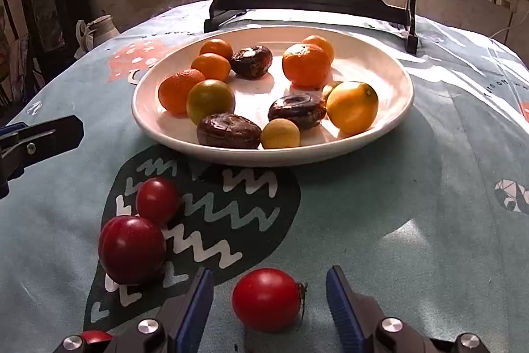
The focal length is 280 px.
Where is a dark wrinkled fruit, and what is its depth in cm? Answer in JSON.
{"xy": [221, 130], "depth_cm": 16.3}
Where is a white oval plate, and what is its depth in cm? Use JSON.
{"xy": [360, 59], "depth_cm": 26.8}
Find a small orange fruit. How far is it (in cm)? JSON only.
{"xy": [172, 94], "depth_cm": 20.8}
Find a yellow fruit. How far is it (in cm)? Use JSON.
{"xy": [353, 102], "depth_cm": 16.9}
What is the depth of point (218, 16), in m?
0.415
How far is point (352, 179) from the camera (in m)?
0.178
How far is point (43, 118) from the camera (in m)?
0.273
